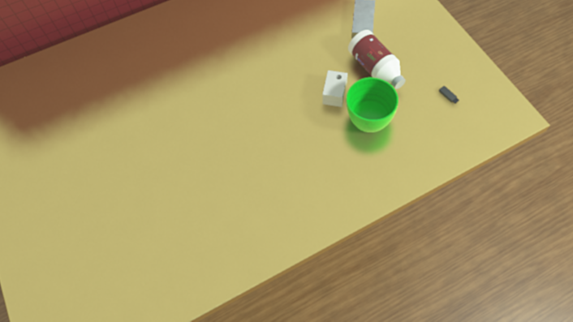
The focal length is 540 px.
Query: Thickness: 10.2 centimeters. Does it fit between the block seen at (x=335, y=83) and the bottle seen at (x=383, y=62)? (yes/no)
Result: No
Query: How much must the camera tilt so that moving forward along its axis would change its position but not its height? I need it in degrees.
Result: 63
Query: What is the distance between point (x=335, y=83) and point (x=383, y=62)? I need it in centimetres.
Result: 11.7
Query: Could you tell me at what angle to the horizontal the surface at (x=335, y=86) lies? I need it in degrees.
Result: 0
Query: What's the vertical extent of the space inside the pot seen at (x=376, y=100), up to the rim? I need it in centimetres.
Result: 6.9
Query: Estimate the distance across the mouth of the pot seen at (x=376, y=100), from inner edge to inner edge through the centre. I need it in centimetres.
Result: 10.4
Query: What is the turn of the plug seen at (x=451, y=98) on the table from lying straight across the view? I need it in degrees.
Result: 52
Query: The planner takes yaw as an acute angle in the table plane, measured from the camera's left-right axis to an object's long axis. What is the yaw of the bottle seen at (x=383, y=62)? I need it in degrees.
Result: 56
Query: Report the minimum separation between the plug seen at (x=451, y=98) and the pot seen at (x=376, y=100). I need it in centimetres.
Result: 12.5
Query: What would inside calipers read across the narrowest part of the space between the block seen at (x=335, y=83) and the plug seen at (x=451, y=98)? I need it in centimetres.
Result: 21.1
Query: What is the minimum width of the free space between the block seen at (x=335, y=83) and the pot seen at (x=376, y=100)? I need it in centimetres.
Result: 1.4
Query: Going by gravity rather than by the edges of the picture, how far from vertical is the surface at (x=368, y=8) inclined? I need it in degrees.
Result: 90
